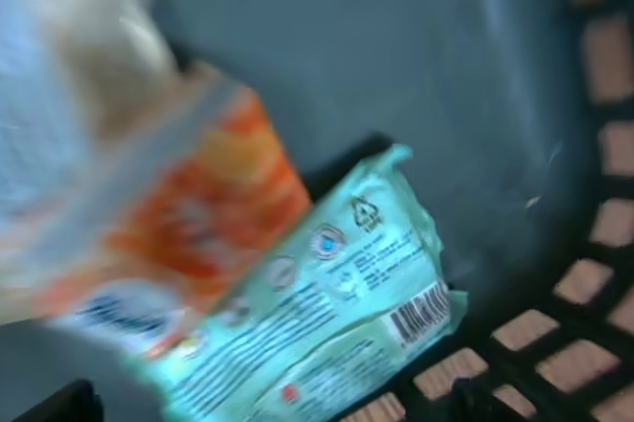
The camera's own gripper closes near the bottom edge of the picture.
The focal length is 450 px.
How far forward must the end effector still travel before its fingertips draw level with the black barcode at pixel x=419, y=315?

Around 6.1cm forward.

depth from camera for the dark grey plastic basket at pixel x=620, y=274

Roughly 15.4cm.

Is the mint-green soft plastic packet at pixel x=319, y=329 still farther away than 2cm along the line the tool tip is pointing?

Yes

